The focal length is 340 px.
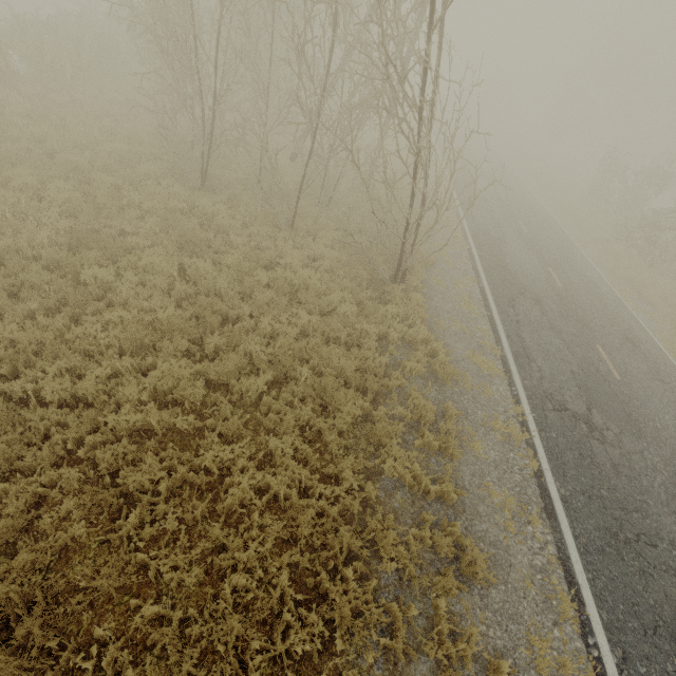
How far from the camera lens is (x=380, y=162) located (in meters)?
18.7

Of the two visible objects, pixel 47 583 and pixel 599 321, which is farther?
pixel 599 321

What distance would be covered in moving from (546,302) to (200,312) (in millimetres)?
11871

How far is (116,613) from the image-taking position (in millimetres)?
4184

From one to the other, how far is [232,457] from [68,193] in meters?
8.52

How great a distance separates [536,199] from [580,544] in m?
23.9

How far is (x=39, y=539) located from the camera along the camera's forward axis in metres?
4.46

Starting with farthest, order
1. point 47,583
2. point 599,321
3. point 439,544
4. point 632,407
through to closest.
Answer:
point 599,321 → point 632,407 → point 439,544 → point 47,583

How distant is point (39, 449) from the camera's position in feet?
17.0

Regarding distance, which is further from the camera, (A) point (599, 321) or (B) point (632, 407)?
(A) point (599, 321)

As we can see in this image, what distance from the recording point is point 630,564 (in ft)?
20.0

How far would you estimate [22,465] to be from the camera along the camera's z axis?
4.81m

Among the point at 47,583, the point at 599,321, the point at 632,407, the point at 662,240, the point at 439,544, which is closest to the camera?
the point at 47,583

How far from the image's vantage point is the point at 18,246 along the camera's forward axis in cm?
742

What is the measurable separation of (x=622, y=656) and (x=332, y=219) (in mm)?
13043

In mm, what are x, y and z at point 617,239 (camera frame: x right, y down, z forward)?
(17138, -6058, 20734)

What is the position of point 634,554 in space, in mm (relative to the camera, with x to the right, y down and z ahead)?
(5492, 4004, 6266)

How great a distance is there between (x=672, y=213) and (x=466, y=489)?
71.2 feet

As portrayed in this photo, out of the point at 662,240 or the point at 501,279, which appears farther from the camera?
the point at 662,240

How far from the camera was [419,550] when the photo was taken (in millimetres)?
5426
